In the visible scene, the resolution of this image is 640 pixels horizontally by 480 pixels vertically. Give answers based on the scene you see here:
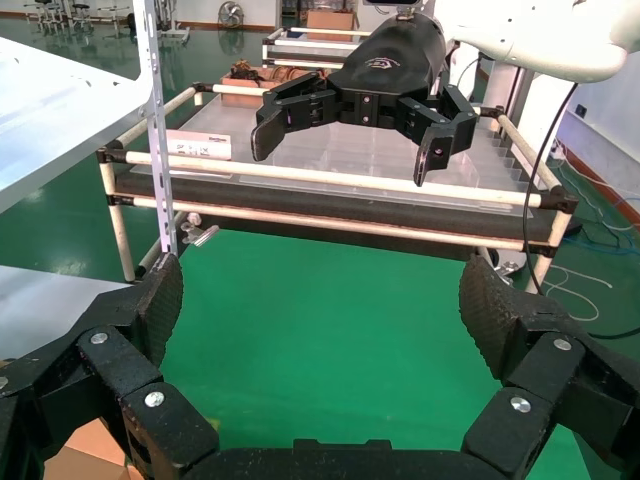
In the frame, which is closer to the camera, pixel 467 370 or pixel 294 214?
pixel 467 370

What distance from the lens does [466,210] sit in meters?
0.97

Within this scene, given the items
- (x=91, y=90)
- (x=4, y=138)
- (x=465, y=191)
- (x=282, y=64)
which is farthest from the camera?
(x=282, y=64)

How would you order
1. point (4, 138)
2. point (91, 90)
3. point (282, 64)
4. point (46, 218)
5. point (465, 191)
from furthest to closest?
point (46, 218) > point (282, 64) > point (465, 191) > point (91, 90) > point (4, 138)

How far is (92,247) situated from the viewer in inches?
79.75

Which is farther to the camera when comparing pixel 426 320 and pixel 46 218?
pixel 46 218

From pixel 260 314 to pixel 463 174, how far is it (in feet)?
2.34

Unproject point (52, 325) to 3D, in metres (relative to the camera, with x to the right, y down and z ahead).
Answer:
(-0.483, 0.155, 0.758)

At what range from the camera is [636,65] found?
8.306 feet

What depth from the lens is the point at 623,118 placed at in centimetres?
261.8

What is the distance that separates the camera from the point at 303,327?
631mm

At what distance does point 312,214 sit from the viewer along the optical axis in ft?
3.29

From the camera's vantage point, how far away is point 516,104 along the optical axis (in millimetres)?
1589

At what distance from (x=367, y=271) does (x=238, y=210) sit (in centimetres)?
39.3

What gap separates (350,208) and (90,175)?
2.21 m

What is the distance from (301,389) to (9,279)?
0.69 metres

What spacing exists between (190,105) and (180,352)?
1335mm

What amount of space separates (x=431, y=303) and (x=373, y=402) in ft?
0.72

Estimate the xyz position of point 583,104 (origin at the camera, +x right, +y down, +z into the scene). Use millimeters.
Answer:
(1788, -921, 3031)

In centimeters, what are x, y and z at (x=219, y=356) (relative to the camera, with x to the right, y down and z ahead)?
(-13.4, 15.6, 57.3)

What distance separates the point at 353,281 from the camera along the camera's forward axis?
28.66 inches

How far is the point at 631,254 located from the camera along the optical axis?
7.489ft
